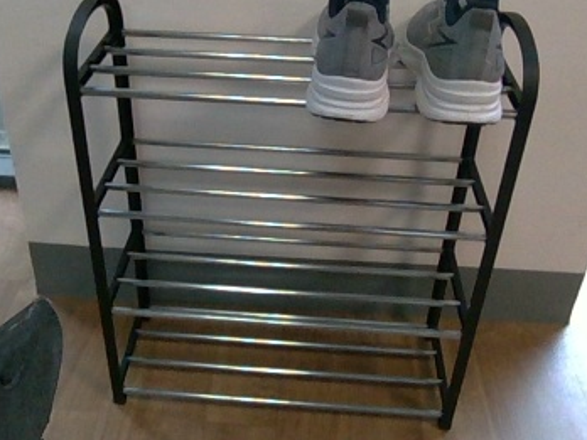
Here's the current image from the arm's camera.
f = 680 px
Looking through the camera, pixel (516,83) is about 28.7 inches away.
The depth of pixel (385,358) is 40.8 inches.
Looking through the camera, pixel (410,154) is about 37.4 inches away.
